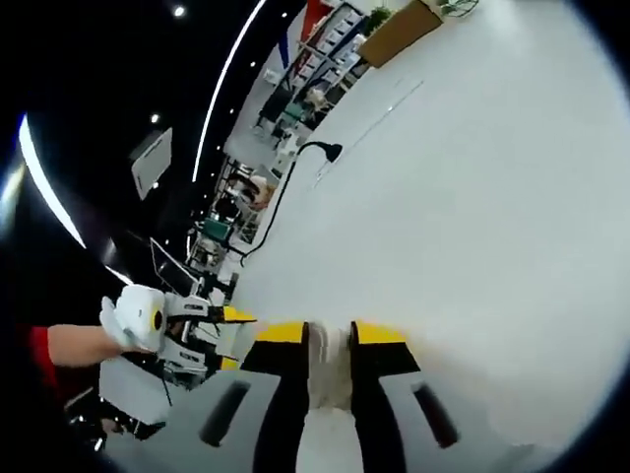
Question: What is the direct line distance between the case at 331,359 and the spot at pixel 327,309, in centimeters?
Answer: about 5.5 centimeters

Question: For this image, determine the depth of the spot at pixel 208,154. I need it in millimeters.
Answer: about 5079 millimeters

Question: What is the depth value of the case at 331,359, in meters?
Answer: about 0.114 meters

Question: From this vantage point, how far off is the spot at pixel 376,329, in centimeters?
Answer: about 9.7 centimeters

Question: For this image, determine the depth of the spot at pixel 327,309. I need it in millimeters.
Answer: about 167 millimeters

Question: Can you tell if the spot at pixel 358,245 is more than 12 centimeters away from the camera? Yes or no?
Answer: yes

